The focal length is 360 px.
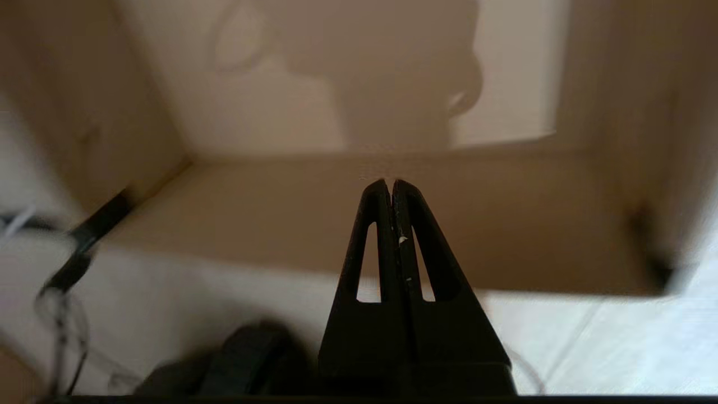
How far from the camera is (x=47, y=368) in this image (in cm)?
91.9

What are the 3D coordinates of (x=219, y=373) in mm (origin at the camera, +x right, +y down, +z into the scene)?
(-168, 202, 424)

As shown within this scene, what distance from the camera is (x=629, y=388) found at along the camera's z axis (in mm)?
393

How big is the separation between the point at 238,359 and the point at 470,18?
42.7 centimetres

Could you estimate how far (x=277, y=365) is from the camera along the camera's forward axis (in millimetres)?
457

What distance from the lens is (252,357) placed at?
1.428 feet

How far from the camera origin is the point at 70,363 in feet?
2.86

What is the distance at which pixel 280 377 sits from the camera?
1.491 feet

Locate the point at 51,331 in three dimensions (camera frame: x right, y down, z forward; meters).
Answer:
(-0.673, 0.278, 0.776)

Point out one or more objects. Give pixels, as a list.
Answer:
- outer wall (505, 235)

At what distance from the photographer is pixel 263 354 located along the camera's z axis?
0.44 meters

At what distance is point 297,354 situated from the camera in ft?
1.64
